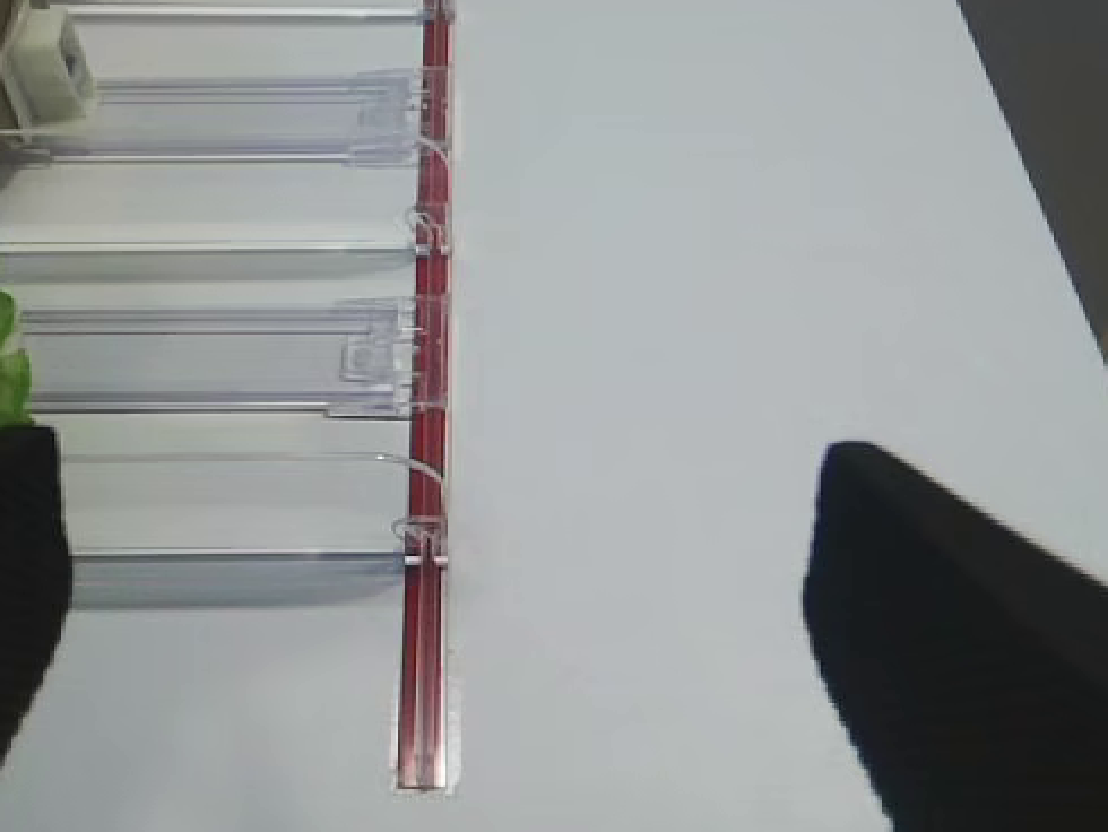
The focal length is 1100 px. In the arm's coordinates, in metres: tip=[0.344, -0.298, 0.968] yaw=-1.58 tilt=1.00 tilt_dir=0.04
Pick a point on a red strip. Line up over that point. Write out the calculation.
Red strip: at (430, 322)
Going straight down, the gripper lands at: (502, 790)
Offset right in the image ≈ -0.019 m
Offset up in the image ≈ 0.133 m
Image right, in the arm's axes = (cos(yaw), sin(yaw)) = (cos(-1.58), sin(-1.58)) = (-0.009, -1.000)
Image up, in the arm's axes = (-sin(yaw), cos(yaw)) = (1.000, -0.009)
Move = offset right · image right + offset up · image up = -0.019 · (-0.009, -1.000) + 0.133 · (1.000, -0.009) = (0.133, 0.018) m
Target = tip + move = (0.344, -0.298) + (0.133, 0.018) = (0.477, -0.280) m
Distance to move = √(0.133² + 0.018²) = 0.134 m
Lined up already (within 0.02 m)? 0.134 ≥ 0.02, so no
